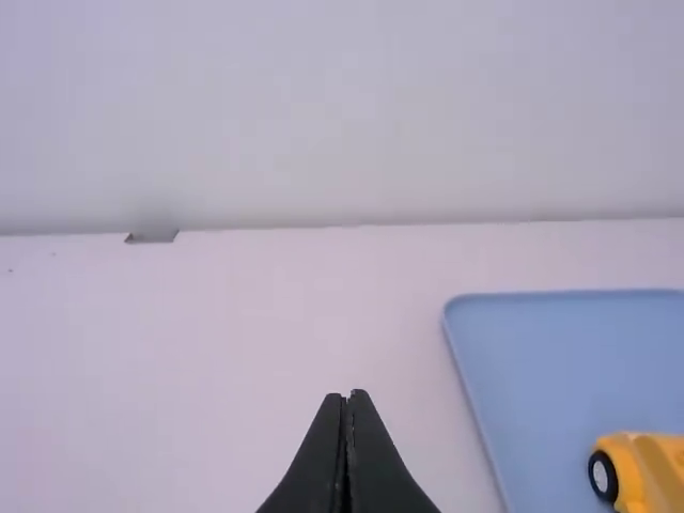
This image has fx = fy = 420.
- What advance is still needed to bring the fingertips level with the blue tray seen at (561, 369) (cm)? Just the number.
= 20.6
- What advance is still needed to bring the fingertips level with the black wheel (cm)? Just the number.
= 10.5
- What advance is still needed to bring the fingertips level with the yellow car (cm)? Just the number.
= 9.1
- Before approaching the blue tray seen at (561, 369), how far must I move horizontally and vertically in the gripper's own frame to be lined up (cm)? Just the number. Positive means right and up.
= 18.2, -16.1
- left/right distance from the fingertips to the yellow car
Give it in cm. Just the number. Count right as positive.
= 16.5
